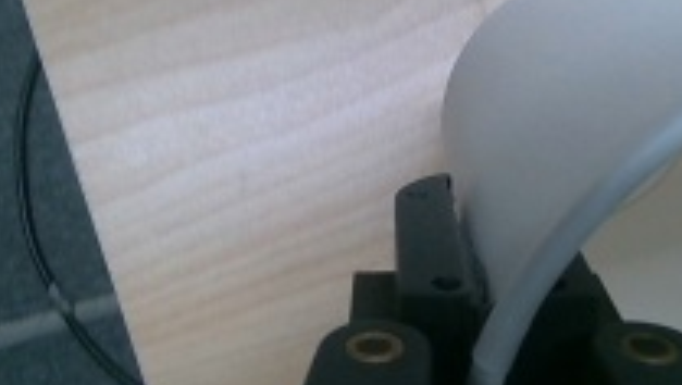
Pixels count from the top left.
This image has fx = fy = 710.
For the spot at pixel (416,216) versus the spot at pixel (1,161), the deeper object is the spot at pixel (1,161).
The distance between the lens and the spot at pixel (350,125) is 209 millimetres.
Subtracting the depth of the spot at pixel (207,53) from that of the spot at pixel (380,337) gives -138 millimetres.
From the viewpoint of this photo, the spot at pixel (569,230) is 70 millimetres away.
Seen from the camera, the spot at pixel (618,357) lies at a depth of 70 millimetres.
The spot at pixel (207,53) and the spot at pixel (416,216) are 132 millimetres apart.
